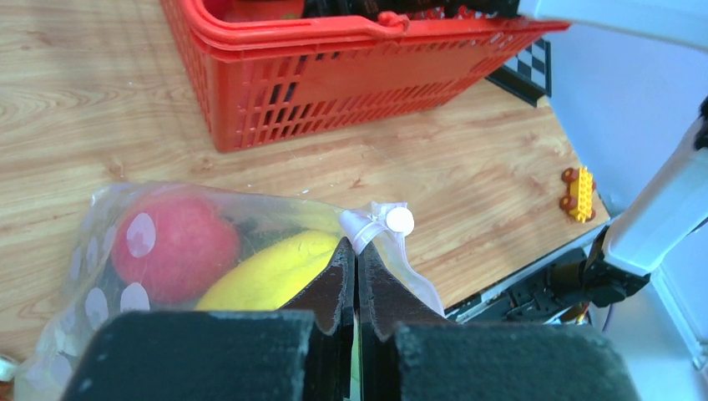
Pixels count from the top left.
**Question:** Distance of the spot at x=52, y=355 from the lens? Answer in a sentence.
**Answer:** The estimated depth of the spot at x=52, y=355 from the camera is 12 inches.

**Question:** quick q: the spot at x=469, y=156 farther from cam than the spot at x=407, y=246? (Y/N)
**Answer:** Y

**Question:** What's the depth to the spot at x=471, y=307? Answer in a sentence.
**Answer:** The camera's distance to the spot at x=471, y=307 comes out to 20 inches.

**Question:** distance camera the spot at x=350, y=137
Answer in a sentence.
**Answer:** Along the camera's viewing axis, the spot at x=350, y=137 is 20 inches out.

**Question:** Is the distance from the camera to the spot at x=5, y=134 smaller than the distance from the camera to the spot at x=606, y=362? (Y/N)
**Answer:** N

